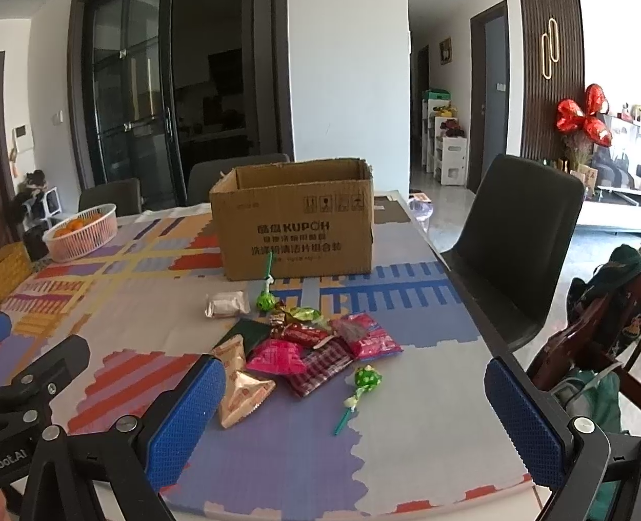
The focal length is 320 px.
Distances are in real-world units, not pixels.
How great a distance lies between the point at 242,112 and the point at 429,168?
2.55 metres

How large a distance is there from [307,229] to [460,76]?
3.86m

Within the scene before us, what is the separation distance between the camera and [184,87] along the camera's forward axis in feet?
10.87

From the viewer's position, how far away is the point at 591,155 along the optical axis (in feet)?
6.10

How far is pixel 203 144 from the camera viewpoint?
11.259ft

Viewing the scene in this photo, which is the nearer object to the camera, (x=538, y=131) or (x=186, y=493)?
(x=186, y=493)

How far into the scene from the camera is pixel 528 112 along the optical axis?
1930 millimetres

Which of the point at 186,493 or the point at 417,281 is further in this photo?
the point at 417,281

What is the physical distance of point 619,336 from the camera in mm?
347

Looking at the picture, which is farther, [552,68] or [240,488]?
[552,68]

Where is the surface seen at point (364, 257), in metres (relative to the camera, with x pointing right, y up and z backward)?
(0.066, 0.004, -0.465)

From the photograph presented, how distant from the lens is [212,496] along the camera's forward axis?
0.19 meters

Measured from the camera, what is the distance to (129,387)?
0.30 meters

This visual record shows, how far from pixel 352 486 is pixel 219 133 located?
12.644ft

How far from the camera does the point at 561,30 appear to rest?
1.48 m

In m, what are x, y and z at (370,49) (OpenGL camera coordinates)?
(0.215, 1.033, -1.284)

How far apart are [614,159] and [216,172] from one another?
11.207 ft

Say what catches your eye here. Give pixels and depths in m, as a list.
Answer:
- open cardboard box (295,228): 0.442 m
- green lollipop (364,384): 0.277 m
